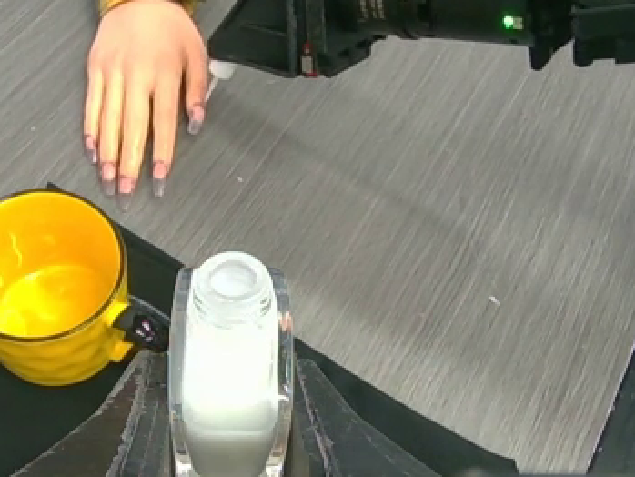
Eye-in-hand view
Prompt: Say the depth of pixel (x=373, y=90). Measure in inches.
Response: I'd say 22.4 inches.

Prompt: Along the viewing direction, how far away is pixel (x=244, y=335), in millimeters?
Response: Estimated at 114 millimeters.

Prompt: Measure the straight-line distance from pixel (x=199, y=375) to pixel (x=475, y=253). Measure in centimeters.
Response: Around 41.9 centimeters, point to point.

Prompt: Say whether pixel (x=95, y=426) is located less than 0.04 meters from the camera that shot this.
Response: no

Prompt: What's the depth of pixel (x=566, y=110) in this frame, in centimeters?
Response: It's roughly 59.4 centimeters from the lens.

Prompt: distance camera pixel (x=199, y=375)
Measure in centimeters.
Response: Close to 11.1 centimeters.

